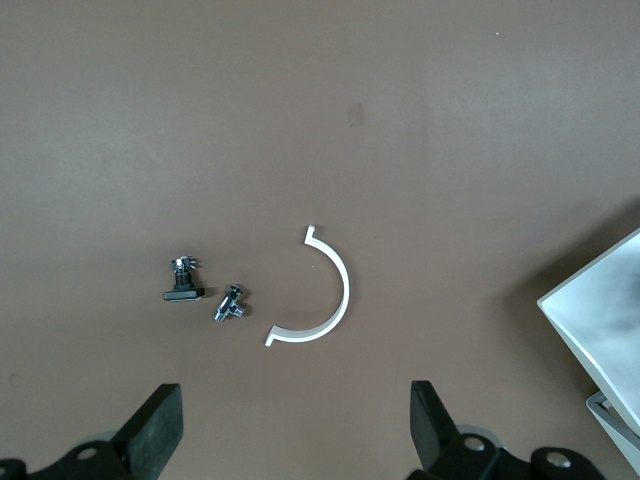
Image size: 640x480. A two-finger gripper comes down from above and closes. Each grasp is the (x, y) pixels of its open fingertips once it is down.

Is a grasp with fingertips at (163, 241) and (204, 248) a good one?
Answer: No

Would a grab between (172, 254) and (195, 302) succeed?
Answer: Yes

